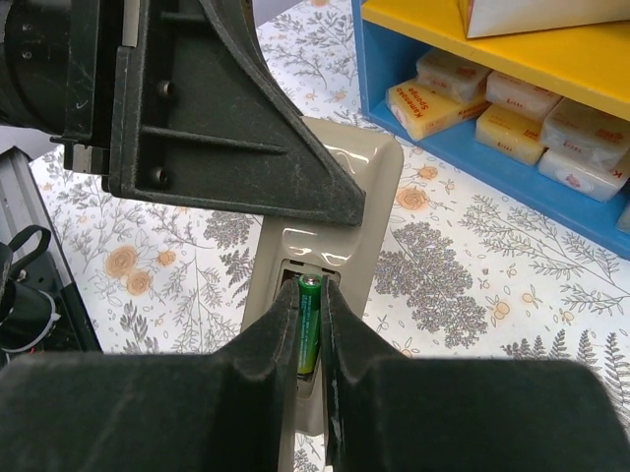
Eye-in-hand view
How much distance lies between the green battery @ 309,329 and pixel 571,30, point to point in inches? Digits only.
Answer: 12
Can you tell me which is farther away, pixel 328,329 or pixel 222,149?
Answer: pixel 222,149
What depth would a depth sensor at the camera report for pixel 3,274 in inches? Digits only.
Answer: 13
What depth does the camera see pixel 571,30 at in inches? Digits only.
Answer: 12
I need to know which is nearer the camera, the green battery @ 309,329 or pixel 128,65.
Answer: pixel 128,65
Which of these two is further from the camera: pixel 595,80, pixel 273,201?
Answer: pixel 595,80
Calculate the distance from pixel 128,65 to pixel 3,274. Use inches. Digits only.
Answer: 12
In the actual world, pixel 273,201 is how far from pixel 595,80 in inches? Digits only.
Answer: 10
